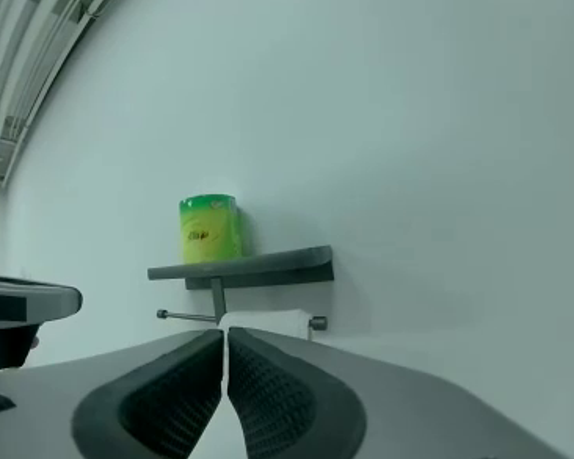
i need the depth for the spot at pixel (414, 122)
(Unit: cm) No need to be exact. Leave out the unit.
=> 31
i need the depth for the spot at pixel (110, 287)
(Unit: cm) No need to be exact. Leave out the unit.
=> 55
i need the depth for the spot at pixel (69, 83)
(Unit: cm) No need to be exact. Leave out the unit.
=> 85
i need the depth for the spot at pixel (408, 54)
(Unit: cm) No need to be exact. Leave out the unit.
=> 30
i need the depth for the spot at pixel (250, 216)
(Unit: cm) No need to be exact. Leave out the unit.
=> 39
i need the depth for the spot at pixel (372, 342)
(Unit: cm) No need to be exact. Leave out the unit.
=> 32
